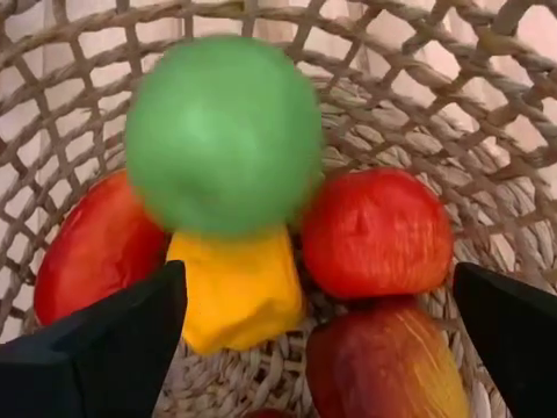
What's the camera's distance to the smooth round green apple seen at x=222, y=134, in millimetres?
roughly 116 millimetres
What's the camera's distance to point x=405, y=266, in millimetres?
roughly 160 millimetres
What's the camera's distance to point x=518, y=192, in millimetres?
roughly 167 millimetres
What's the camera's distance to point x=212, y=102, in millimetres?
roughly 117 millimetres
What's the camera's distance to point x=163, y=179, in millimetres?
roughly 127 millimetres
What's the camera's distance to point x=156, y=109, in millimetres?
roughly 122 millimetres
